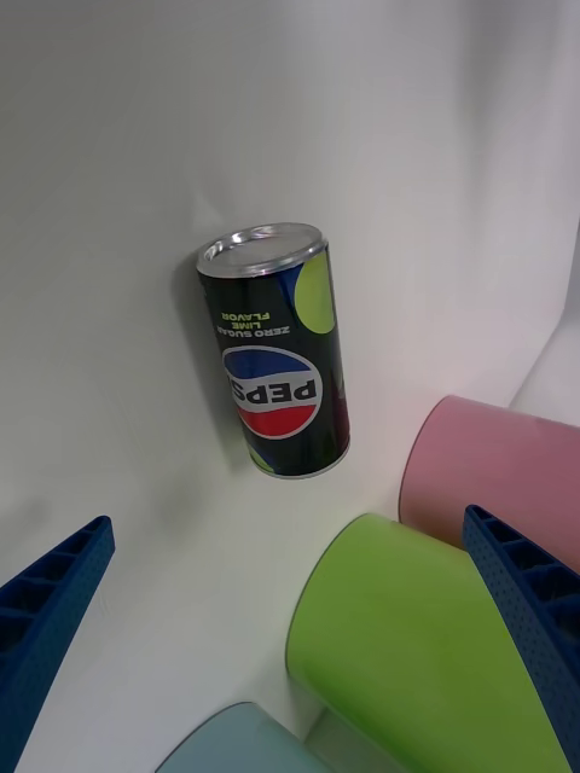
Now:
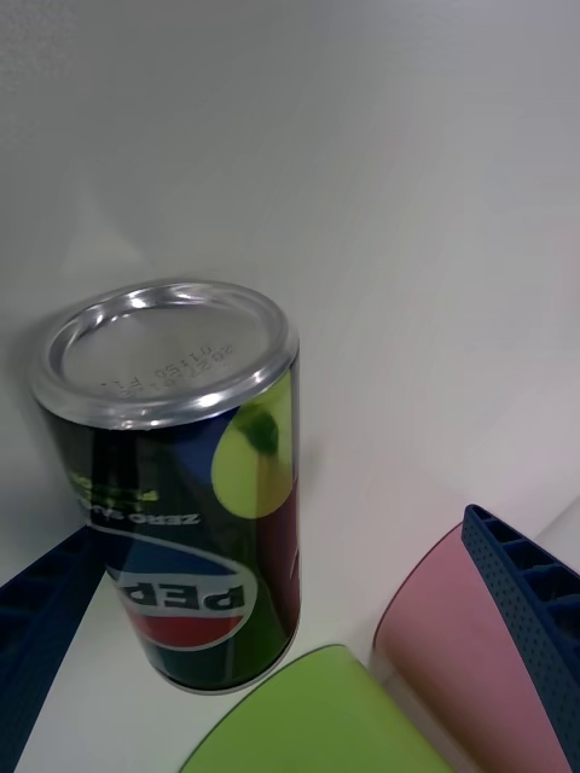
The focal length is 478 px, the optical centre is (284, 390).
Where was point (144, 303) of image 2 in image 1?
[241, 239]
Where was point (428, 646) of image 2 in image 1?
[439, 496]
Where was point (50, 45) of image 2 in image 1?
[187, 113]
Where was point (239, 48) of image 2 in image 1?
[257, 95]
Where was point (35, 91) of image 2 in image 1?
[183, 135]
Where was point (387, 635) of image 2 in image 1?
[407, 504]
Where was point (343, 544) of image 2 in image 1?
[361, 418]
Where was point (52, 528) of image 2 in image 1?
[206, 393]
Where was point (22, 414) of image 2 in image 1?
[188, 314]
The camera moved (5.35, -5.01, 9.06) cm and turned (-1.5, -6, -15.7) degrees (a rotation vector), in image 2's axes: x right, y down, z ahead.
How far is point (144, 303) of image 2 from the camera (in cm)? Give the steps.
In image 1: (241, 239)
Lens distortion: small
With the camera's turn undone = (241, 239) rotated by (1.5, 6, 15.7) degrees = (335, 226)
Disparity in x = 335 - 144 = 191 px
Pixels from centre = 335 - 284 = 51 px
Depth = (focal length * move right - pixels from centre * move ahead) / disparity = (478 * 5.35 - 51 * 9.06) / 191 = (2557.3 - 462.06) / 191 = 2095.24 / 191 = 11.0 cm
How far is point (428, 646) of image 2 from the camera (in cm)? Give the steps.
In image 1: (439, 496)
Lens distortion: small
With the camera's turn undone = (439, 496) rotated by (1.5, 6, 15.7) degrees = (460, 533)
Disparity in y = 533 - 646 = -113 px
Pixels from centre = 533 - 390 = 143 px
Depth = (focal length * move down - pixels from centre * move ahead) / disparity = (478 * (-5.01) - 143 * 9.06) / (-113) = (-2394.78 - 1295.58) / (-113) = -3690.36 / (-113) = 32.7 cm
